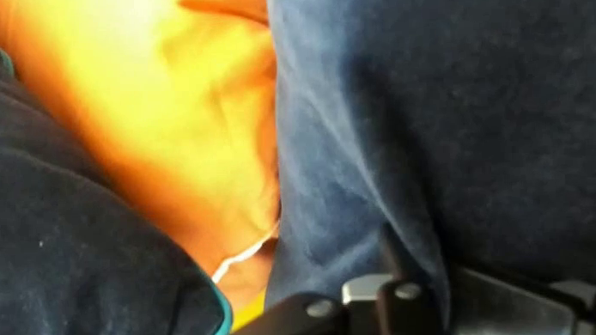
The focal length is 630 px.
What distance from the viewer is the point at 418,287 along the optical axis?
126 mm

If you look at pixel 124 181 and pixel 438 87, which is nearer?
pixel 438 87

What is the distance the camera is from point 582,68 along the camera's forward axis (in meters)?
0.12

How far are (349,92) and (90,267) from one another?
4.05 inches

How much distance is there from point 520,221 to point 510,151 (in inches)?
0.64

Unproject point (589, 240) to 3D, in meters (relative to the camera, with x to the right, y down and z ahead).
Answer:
(0.061, 0.015, 0.130)

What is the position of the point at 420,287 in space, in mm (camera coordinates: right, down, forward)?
(25, 24, 126)

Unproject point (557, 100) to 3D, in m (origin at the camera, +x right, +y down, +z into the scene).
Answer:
(0.049, -0.013, 0.120)

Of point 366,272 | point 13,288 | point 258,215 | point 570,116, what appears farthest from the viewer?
point 258,215

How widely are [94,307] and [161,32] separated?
0.11m

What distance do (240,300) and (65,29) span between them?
0.14m

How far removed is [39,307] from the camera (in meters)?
0.18

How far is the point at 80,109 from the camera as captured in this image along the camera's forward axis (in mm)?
256

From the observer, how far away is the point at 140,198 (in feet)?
0.79

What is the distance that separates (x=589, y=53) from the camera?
0.376ft

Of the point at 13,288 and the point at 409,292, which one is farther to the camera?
the point at 13,288

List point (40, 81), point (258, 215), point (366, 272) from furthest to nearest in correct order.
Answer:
point (40, 81) > point (258, 215) > point (366, 272)

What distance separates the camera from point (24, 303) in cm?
17.9

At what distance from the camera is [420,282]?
5.25 inches

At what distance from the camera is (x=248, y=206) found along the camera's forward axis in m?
0.23

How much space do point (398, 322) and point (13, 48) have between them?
0.858 feet

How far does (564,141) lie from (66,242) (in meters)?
0.14

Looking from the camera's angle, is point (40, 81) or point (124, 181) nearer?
point (124, 181)
